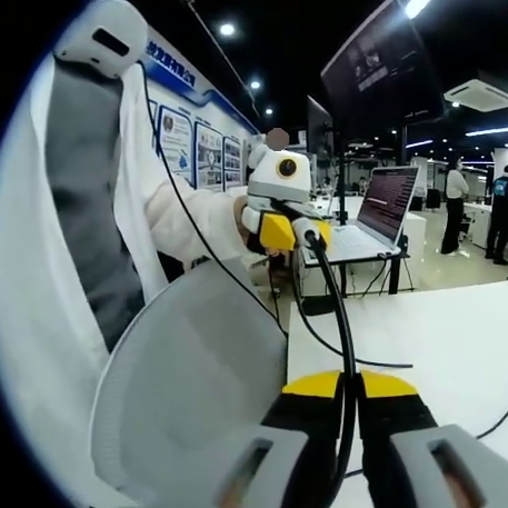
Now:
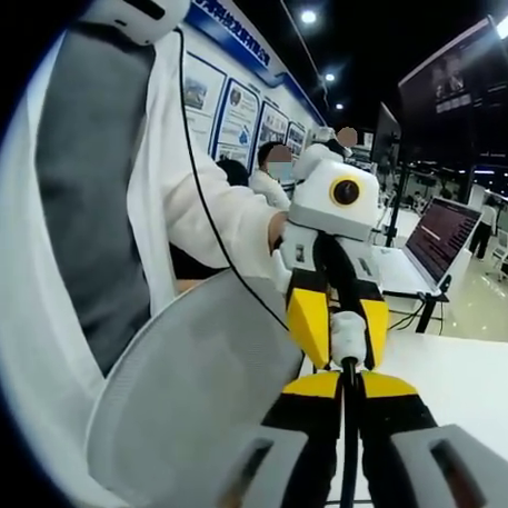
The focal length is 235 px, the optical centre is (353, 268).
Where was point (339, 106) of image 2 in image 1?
[268, 111]
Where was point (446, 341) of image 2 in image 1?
[420, 296]
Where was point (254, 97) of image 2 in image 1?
[185, 119]
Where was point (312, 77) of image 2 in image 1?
[238, 88]
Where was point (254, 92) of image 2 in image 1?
[184, 115]
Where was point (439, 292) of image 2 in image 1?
[399, 250]
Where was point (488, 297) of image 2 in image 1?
[454, 259]
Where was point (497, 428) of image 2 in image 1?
[493, 358]
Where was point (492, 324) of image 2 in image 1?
[464, 281]
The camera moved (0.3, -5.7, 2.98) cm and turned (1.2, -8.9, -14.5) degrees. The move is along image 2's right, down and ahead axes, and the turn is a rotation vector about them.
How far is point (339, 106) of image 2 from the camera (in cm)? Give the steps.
Match in image 1: (268, 111)
Lens distortion: too large to triangulate
Depth: about 382.3 cm
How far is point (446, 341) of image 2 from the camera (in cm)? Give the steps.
Match in image 1: (420, 296)
Lens distortion: too large to triangulate
Depth: about 64.3 cm
